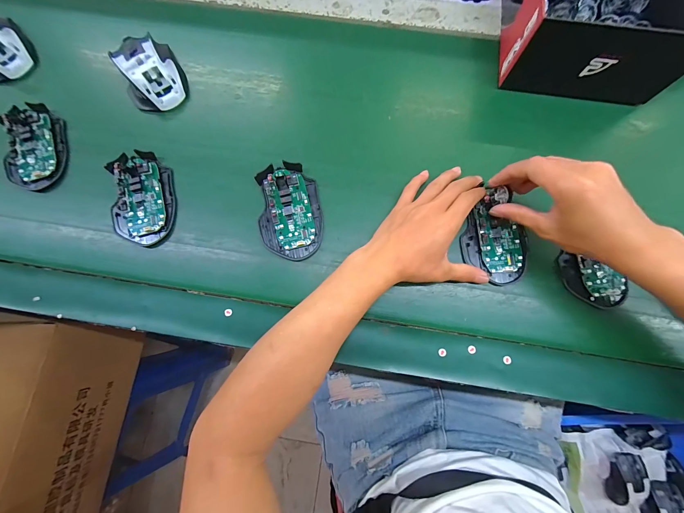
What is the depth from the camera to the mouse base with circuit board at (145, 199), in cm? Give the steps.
Opposite edges: (142, 151), (143, 247)
Physical span across the line of sight ≈ 11.6 cm
Span in pixels = √((143 − 142)² + (247 − 151)²) = 96 px
Focal length ≈ 290 px
Depth = focal length × physical span / span in pixels = 290 × 11.6 / 96 = 35.0 cm
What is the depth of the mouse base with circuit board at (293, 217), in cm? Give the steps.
Opposite edges: (285, 161), (293, 261)
Physical span across the line of sight ≈ 11.8 cm
Span in pixels = √((293 − 285)² + (261 − 161)²) = 100 px
Depth = focal length × physical span / span in pixels = 290 × 11.8 / 100 = 34.2 cm
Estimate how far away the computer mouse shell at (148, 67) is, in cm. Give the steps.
Opposite edges: (129, 36), (169, 111)
Physical span across the line of sight ≈ 10.9 cm
Span in pixels = √((169 − 129)² + (111 − 36)²) = 85 px
Depth = focal length × physical span / span in pixels = 290 × 10.9 / 85 = 37.2 cm
